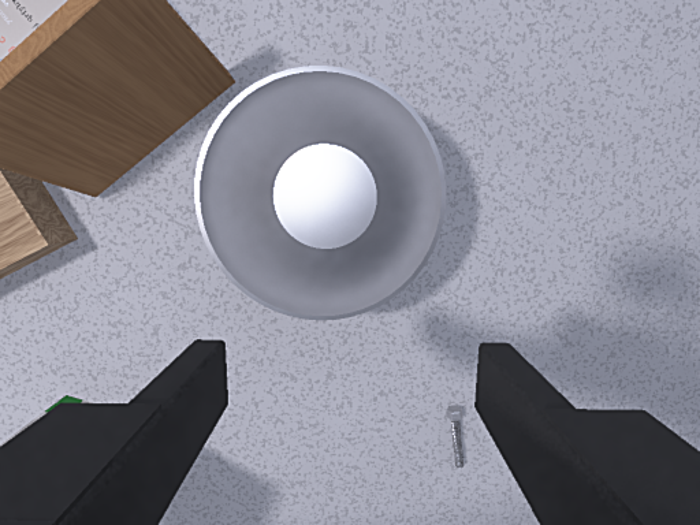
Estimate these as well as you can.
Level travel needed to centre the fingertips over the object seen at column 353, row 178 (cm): 4.7cm
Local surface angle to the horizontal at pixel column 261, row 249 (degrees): 52°
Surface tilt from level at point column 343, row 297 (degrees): 67°
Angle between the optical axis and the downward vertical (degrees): 11°
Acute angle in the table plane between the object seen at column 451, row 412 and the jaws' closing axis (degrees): 82°
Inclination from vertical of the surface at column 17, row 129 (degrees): 20°
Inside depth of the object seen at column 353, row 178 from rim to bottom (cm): 4.7cm
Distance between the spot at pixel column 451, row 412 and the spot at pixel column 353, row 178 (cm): 16.6cm
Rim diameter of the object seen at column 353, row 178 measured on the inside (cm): 11.9cm
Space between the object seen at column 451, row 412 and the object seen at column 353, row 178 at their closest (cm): 10.7cm
